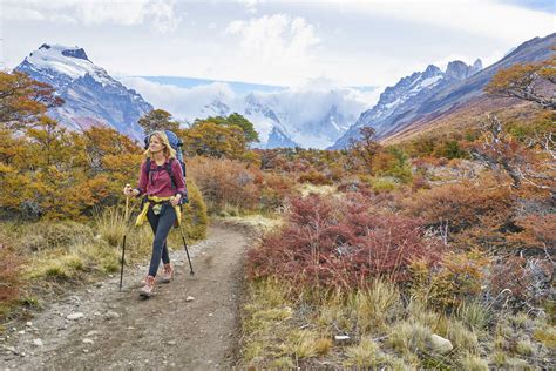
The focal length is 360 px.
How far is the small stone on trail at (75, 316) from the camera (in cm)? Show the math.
Edges: (66, 317), (83, 314)
Real size ≈ 20.7 cm
Apparent size = √((83 - 66)² + (317 - 314)²) = 17 px
Depth = focal length × real size / apparent size = 360 × 20.7 / 17 = 438.4 cm
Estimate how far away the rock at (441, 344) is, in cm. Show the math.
Edges: (430, 338), (453, 348)
Real size ≈ 22.2 cm
Apparent size = √((453 - 430)² + (348 - 338)²) = 25 px
Depth = focal length × real size / apparent size = 360 × 22.2 / 25 = 319.7 cm
